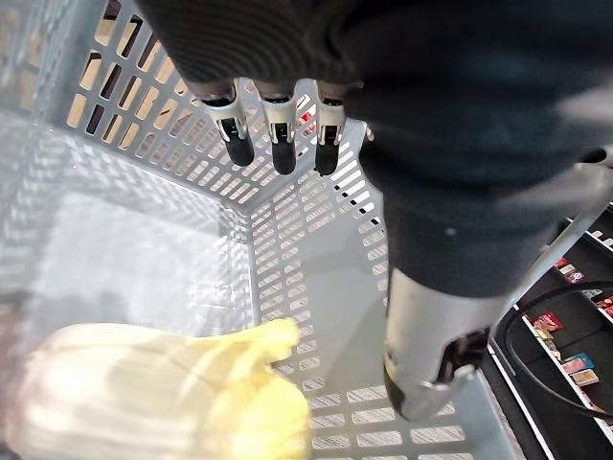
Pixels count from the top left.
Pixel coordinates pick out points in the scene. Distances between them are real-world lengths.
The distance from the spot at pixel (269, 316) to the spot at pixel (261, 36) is 0.272 metres.
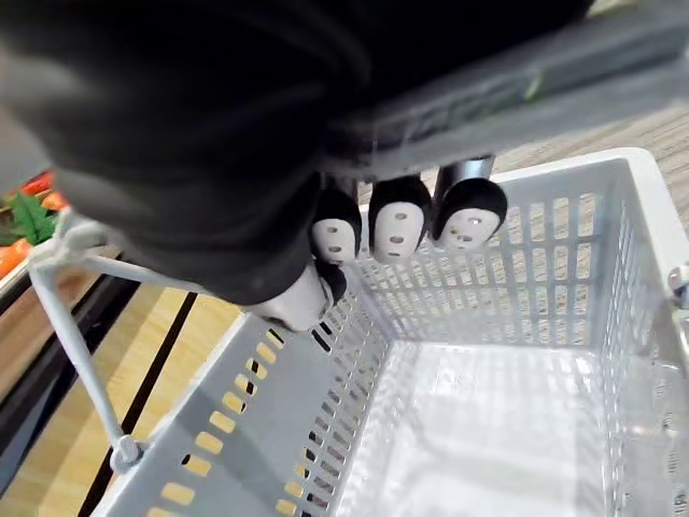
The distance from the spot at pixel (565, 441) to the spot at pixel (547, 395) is 0.037 metres.
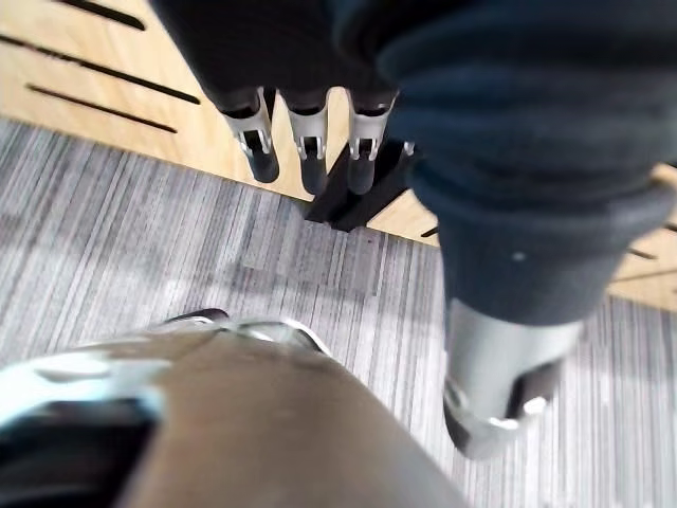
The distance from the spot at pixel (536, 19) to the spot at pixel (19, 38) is 0.196 metres.
